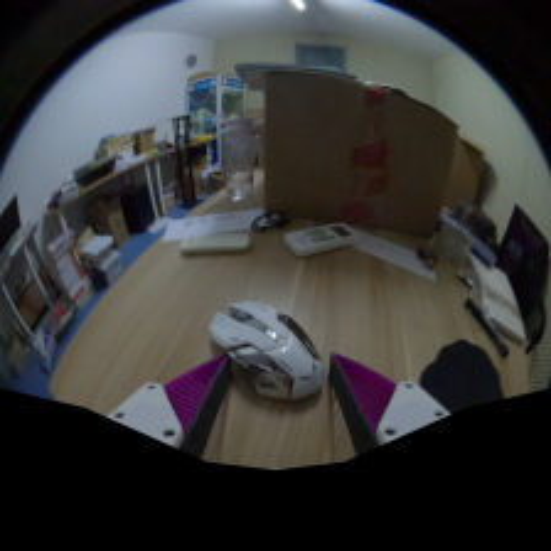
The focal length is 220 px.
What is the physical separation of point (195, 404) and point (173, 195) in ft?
9.168

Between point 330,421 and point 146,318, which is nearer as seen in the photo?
point 330,421

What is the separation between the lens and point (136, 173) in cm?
194.8

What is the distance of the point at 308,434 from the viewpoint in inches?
5.67

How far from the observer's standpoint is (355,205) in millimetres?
402

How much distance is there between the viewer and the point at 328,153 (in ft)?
1.122

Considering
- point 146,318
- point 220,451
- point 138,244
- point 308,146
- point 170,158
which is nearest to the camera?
point 220,451

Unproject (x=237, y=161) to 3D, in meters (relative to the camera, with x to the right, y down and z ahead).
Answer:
(-0.093, -0.275, 0.464)

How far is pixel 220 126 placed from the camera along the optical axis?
2.530 metres

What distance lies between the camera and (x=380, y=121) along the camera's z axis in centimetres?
27.9

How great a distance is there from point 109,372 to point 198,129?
11.425ft

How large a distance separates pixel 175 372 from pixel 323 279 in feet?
0.734

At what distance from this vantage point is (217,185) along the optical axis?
248.5 cm

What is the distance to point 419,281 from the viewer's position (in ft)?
0.978

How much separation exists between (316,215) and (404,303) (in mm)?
256

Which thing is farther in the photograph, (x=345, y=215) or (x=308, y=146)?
(x=345, y=215)

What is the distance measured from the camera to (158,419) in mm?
65

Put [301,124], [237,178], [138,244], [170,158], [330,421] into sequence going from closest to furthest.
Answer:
[330,421], [301,124], [237,178], [138,244], [170,158]

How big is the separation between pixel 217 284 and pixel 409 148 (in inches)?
16.71

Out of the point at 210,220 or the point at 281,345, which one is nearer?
the point at 281,345

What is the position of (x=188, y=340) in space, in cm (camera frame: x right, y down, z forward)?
(-9.7, 7.2, 21.6)

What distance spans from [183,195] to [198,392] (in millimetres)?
2722

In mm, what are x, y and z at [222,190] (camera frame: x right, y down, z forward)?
(-161, -254, 602)
